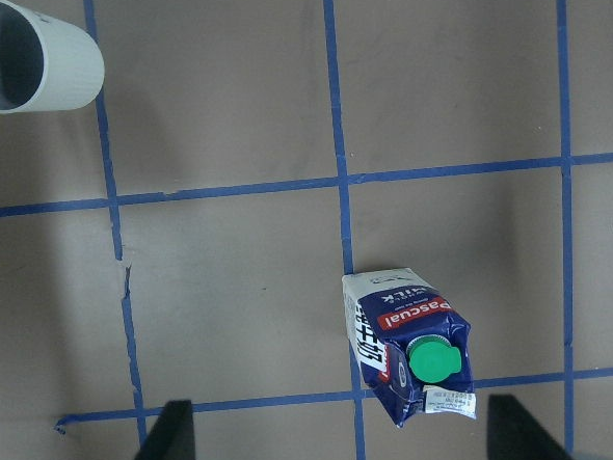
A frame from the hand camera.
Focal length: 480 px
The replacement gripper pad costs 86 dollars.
The carton at (408, 343) is how far from the camera in cm?

34.7

How far is it from the spot at pixel (177, 12) over to the spot at pixel (252, 113) in cm?

12.6

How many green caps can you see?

There is one green cap.

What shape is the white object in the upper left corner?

It is cylindrical, with a round opening.

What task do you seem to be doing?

Possibly reaching for a carton

Distance between the carton at (408, 343) and the spot at pixel (384, 373) please
[cm]

5.1

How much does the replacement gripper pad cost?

The replacement gripper pad costs 86 dollars.

